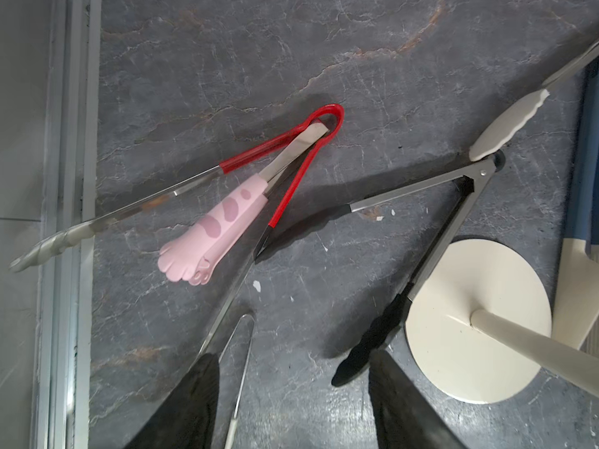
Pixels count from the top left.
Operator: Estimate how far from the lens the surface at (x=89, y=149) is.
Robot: around 9.9 in
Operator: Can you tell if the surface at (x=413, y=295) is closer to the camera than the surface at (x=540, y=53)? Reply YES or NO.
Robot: YES
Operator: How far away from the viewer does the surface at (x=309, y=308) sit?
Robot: around 10.1 in
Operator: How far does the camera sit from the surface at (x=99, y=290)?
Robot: around 9.7 in
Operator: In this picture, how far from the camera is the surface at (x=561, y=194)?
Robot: around 10.9 in
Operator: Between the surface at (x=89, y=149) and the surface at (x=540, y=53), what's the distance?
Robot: around 17.8 in
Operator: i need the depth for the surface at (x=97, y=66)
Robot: around 9.9 in
